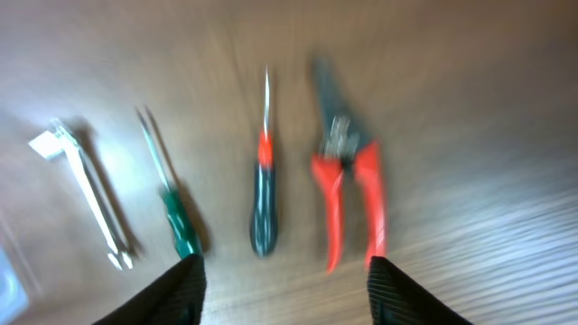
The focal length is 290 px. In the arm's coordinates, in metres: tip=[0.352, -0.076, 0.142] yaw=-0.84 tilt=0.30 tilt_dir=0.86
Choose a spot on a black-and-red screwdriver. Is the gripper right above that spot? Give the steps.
Black-and-red screwdriver: at (264, 230)
Where the gripper would land: (294, 180)
Gap right in the picture ≈ -0.022 m
Gap up in the picture ≈ -0.037 m
Picture right, in the arm's axes = (cos(yaw), sin(yaw)) = (cos(-0.84), sin(-0.84)) = (0.667, -0.745)
Picture up, in the arm's axes = (-sin(yaw), cos(yaw)) = (0.745, 0.667)
Move = gap right × picture right + gap up × picture up = -0.022 × (0.667, -0.745) + (-0.037) × (0.745, 0.667) = (-0.042, -0.008) m
New position = tip + move = (0.352, -0.076) + (-0.042, -0.008) = (0.310, -0.084) m
Distance to move = √((-0.042)² + (-0.008)²) = 0.043 m
Lined up (within 0.02 m)? 0.043 ≥ 0.02, so no
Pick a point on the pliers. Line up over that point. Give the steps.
Pliers: at (348, 150)
Where the gripper would land: (294, 180)
Gap right in the picture ≈ 0.041 m
Gap up in the picture ≈ 0.026 m
Picture right, in the arm's axes = (cos(yaw), sin(yaw)) = (cos(-0.84), sin(-0.84)) = (0.667, -0.745)
Picture up, in the arm's axes = (-sin(yaw), cos(yaw)) = (0.745, 0.667)
Move = gap right × picture right + gap up × picture up = 0.041 × (0.667, -0.745) + 0.026 × (0.745, 0.667) = (0.047, -0.013) m
New position = tip + move = (0.352, -0.076) + (0.047, -0.013) = (0.399, -0.089) m
Distance to move = √(0.047² + (-0.013)²) = 0.049 m
Lined up before moving (within 0.02 m)? 0.049 ≥ 0.02, so no
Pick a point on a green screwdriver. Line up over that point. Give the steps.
Green screwdriver: at (187, 244)
Where the gripper would land: (294, 180)
Gap right in the picture ≈ -0.086 m
Gap up in the picture ≈ -0.052 m
Picture right, in the arm's axes = (cos(yaw), sin(yaw)) = (cos(-0.84), sin(-0.84)) = (0.667, -0.745)
Picture up, in the arm's axes = (-sin(yaw), cos(yaw)) = (0.745, 0.667)
Move = gap right × picture right + gap up × picture up = -0.086 × (0.667, -0.745) + (-0.052) × (0.745, 0.667) = (-0.096, 0.029) m
New position = tip + move = (0.352, -0.076) + (-0.096, 0.029) = (0.256, -0.047) m
Distance to move = √((-0.096)² + 0.029²) = 0.100 m
Lined up before moving (within 0.02 m)? 0.100 ≥ 0.02, so no
